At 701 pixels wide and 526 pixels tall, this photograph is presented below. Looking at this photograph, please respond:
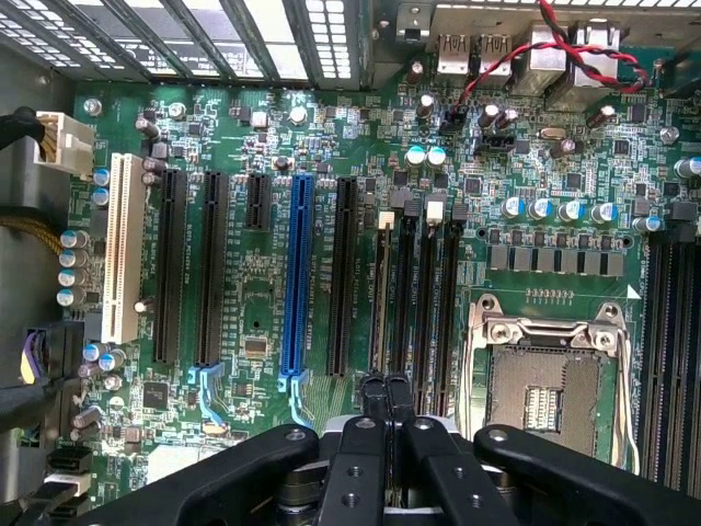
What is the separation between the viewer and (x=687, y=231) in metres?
0.176

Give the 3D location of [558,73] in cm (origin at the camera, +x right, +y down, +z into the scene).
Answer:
(8.4, -7.8, 17.2)

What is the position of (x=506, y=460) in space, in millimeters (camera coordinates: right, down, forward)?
(35, 43, 96)

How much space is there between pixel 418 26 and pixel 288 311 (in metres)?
0.131

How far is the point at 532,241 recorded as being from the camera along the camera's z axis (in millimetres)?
197

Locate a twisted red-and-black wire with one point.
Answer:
(570, 49)

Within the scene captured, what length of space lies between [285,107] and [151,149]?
67 millimetres

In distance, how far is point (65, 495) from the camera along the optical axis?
195mm

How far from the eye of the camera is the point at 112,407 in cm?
20.7

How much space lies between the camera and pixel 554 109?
194mm

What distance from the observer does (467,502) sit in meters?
0.075

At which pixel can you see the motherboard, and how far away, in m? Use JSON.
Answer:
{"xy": [274, 318], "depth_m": 0.203}

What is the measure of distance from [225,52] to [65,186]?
104mm

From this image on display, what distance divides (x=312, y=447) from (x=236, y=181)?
0.139m

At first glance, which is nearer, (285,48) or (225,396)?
(285,48)

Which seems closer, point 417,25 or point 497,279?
point 417,25

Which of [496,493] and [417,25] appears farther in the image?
[417,25]

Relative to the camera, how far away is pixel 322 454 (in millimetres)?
105

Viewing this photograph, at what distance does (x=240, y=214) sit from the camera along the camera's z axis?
0.668ft
